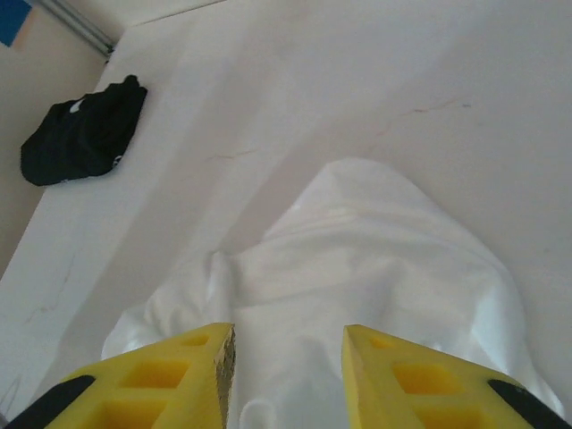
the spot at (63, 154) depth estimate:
55 centimeters
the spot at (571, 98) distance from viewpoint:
27 centimeters
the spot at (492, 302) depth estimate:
24 centimeters
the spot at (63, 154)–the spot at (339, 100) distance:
45 centimeters
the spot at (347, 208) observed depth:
28 centimeters
